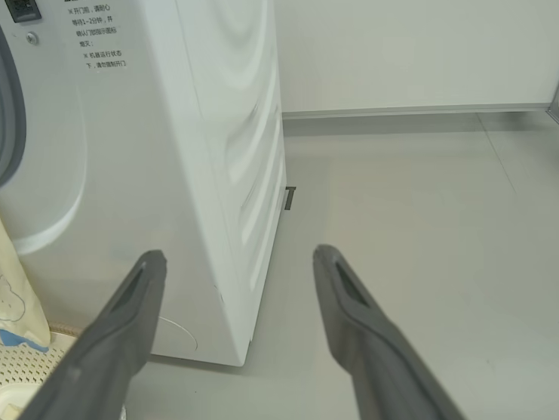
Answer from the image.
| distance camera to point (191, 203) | 30.7cm. |
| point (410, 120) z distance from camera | 100.4cm. |
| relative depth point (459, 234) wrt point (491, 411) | 22.7cm. |
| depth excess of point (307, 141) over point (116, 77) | 72.8cm. |
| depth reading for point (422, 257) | 65.0cm. |
